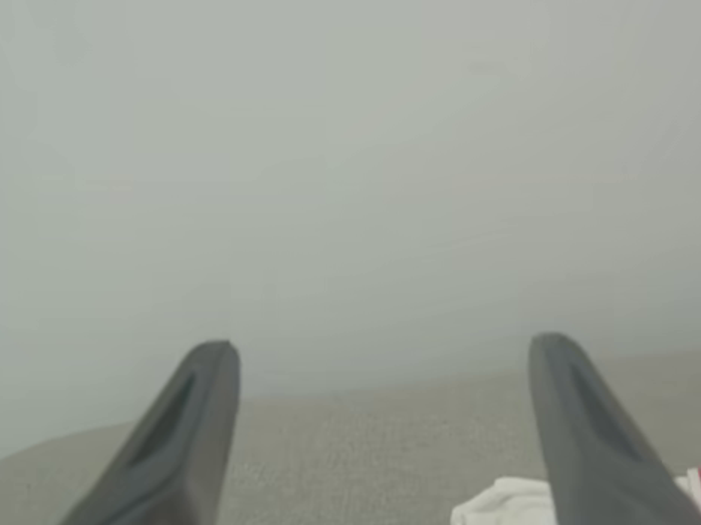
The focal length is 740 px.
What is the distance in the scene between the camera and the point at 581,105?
1.727 feet

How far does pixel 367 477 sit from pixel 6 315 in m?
0.422

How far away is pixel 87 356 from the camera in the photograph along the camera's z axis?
0.666 metres

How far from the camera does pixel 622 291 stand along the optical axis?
575 mm

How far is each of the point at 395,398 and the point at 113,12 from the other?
1.108 ft

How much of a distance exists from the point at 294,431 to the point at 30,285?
324 mm

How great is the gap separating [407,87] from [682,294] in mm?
272

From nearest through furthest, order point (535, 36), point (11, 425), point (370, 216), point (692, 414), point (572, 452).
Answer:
point (572, 452) → point (692, 414) → point (535, 36) → point (370, 216) → point (11, 425)

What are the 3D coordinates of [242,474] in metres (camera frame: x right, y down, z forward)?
(-0.059, 0.116, 0.404)

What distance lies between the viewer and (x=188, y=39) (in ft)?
1.795

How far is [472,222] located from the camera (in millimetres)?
570

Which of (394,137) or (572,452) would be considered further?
(394,137)

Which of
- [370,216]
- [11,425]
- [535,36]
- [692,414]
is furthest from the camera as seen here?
[11,425]

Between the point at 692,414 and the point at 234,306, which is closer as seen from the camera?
the point at 692,414

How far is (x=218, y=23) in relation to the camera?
539 mm

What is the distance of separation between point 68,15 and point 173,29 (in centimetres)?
7.5

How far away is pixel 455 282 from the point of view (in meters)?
0.592

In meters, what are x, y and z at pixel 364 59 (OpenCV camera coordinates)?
(0.010, -0.145, 0.536)

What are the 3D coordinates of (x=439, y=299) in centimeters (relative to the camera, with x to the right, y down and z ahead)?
(7.2, 3.0, 60.0)

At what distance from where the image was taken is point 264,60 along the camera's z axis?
546 millimetres

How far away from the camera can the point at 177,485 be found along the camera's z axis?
82 mm

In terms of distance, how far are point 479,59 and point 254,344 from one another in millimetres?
298

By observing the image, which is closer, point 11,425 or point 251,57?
point 251,57
